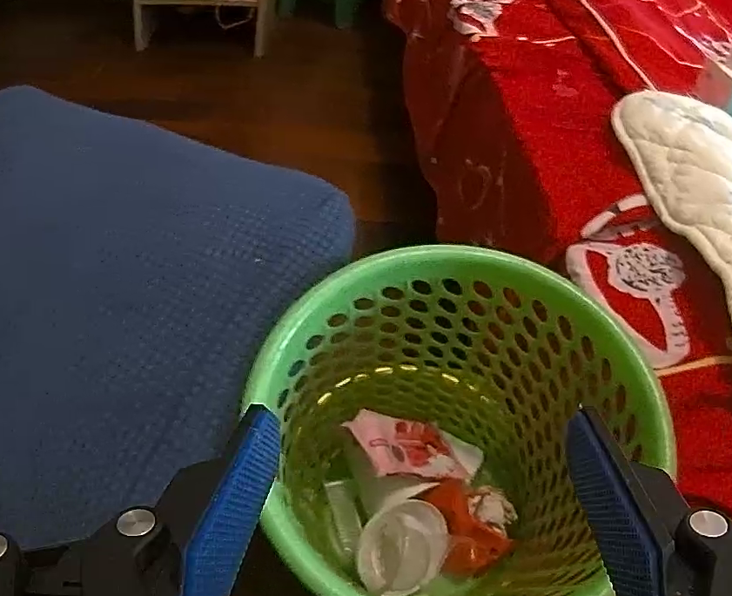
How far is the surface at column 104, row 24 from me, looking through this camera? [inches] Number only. 54.0
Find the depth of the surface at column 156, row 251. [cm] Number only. 35.1
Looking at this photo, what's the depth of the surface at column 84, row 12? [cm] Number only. 141.0
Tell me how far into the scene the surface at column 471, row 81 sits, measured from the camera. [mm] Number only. 656
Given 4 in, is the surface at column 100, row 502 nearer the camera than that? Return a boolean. False
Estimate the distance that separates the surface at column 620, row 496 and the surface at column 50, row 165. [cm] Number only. 45.6
